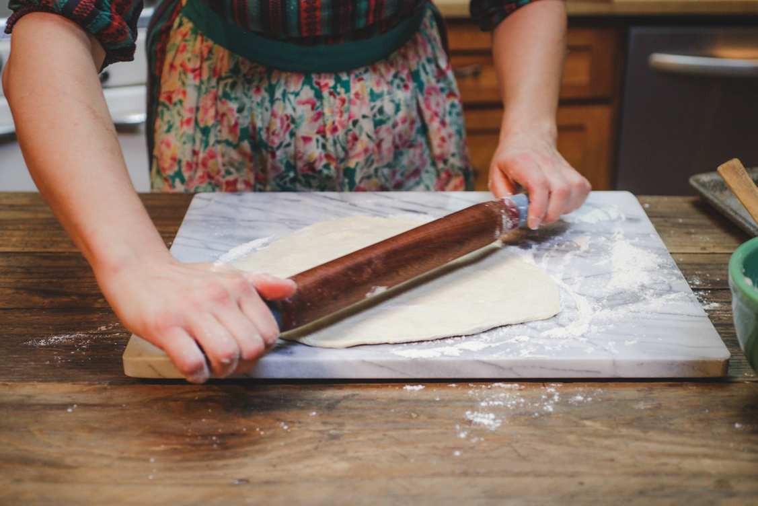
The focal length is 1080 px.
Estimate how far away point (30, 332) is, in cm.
87.8
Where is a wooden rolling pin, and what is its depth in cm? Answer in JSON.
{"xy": [397, 260], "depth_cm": 89.5}
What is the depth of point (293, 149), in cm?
116.4
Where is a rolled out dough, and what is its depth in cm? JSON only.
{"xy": [418, 298], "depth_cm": 92.0}
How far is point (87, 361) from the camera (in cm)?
83.9
